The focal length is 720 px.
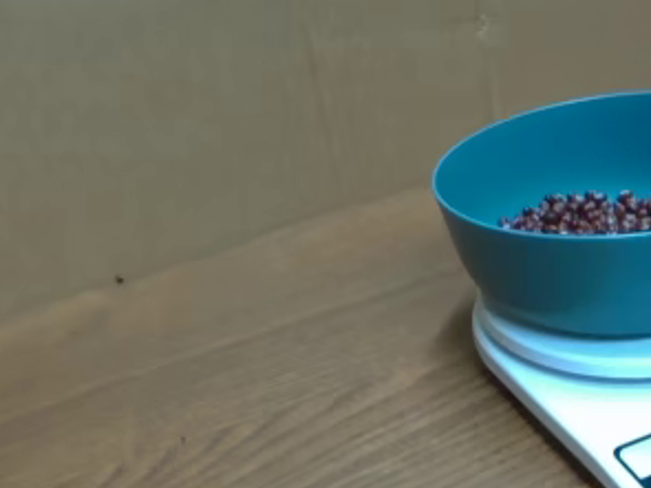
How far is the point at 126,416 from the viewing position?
16.58 inches

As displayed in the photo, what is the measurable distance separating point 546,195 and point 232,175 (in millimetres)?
268

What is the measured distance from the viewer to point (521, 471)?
12.59 inches

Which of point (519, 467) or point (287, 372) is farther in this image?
point (287, 372)

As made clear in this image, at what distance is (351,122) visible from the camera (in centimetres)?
61.6

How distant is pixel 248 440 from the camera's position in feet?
1.240

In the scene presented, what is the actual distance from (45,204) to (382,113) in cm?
28.9

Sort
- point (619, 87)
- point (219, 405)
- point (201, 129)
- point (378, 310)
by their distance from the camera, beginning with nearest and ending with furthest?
point (219, 405), point (378, 310), point (201, 129), point (619, 87)

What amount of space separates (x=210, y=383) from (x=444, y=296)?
6.28 inches

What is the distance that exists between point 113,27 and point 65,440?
0.307 m

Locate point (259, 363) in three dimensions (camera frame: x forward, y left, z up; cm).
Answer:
(44.4, 4.2, -7.5)

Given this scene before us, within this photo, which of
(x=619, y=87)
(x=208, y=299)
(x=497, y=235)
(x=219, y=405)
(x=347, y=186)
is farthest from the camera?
(x=619, y=87)

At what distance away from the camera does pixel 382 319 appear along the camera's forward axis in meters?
0.460

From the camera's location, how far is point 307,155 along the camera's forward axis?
615 mm

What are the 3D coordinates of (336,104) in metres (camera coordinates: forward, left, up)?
(0.607, -0.008, 0.114)

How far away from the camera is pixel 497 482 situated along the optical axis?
31.7 centimetres

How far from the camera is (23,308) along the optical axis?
59.0cm

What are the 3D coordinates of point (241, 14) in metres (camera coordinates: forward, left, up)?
(0.563, 0.065, 0.175)

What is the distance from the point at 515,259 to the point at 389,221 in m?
0.278

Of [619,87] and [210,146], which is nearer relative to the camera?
[210,146]

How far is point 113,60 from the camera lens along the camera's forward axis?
1.794 feet

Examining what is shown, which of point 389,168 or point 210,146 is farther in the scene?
point 389,168

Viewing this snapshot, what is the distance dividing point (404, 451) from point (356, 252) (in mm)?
228
